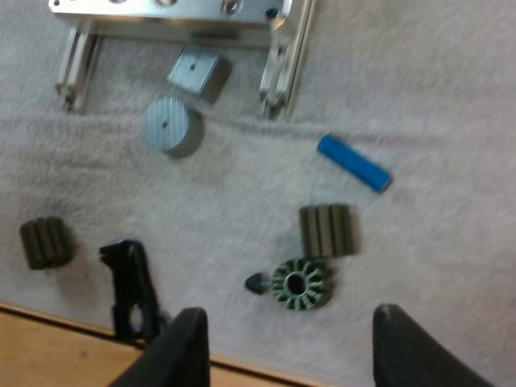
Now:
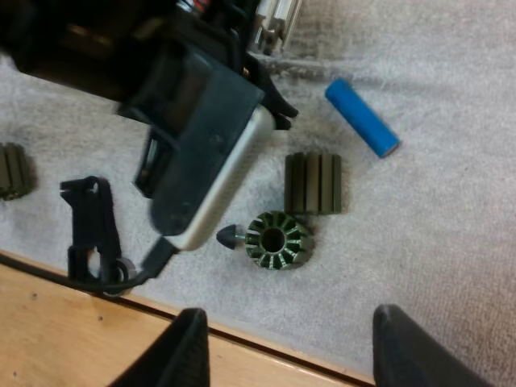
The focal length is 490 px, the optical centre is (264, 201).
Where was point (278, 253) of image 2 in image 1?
[302, 295]
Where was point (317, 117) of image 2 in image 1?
[320, 170]
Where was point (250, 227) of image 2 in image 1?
[274, 274]
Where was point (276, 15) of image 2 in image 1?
[278, 88]
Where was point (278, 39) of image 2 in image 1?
[281, 107]
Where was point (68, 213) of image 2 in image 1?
[109, 275]
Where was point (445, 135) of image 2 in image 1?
[438, 178]
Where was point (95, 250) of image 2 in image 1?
[136, 306]
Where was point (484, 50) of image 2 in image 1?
[465, 103]
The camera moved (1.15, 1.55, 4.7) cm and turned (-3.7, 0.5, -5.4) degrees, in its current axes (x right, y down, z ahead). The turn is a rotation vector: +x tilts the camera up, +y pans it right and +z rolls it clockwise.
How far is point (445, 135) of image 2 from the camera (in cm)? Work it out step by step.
In image 1: (438, 178)
Lens distortion: small
Corrected for the turn = (438, 178) rotated by (3.7, -0.5, 5.4) degrees = (437, 163)
Disparity in y = 163 - 135 = 28 px
Pixels from centre = 163 - 201 = -38 px
Depth = (focal length * move down - pixels from centre * move ahead) / disparity = (490 * 1.55 - (-38) * 4.7) / 28 = (759.5 - (-178.6)) / 28 = 938.1 / 28 = 33.5 cm
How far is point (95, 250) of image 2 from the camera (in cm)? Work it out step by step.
In image 1: (136, 306)
Lens distortion: small
Corrected for the turn = (136, 306) rotated by (3.7, -0.5, 5.4) degrees = (125, 261)
Disparity in x = 125 - 95 = 30 px
Pixels from centre = 125 - 264 = -139 px
Depth = (focal length * move right - pixels from centre * move ahead) / disparity = (490 * 1.15 - (-139) * 4.7) / 30 = (563.5 - (-653.3)) / 30 = 1216.8 / 30 = 40.6 cm
